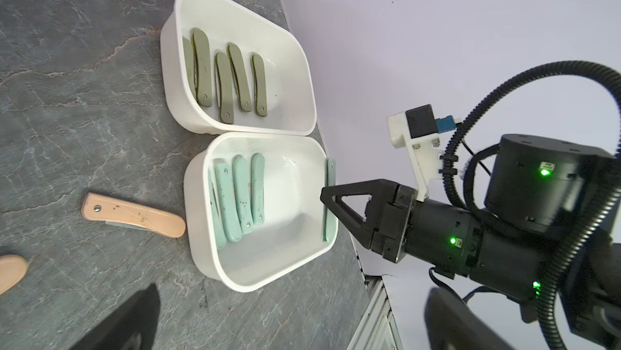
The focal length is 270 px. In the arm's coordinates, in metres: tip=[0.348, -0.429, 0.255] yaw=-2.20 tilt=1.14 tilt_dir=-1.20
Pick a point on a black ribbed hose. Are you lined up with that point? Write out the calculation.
Black ribbed hose: pixel (605, 202)
Spot straight below the gripper: (79, 287)
Error right in the image ≈ 0.161 m
Error up in the image ≈ 0.043 m
Image right, in the arm's axes = (cos(yaw), sin(yaw)) = (cos(-2.20), sin(-2.20)) = (-0.589, -0.808)
Image up, in the arm's axes = (-sin(yaw), cos(yaw)) = (0.808, -0.589)
Move = error right × image right + error up × image up = 0.161 × (-0.589, -0.808) + 0.043 × (0.808, -0.589) = (-0.060, -0.155) m
Goal = tip + move = (0.348, -0.429) + (-0.060, -0.155) = (0.288, -0.584) m
Distance to move = √((-0.060)² + (-0.155)²) = 0.166 m
Lined up (within 0.02 m)? 0.166 ≥ 0.02, so no
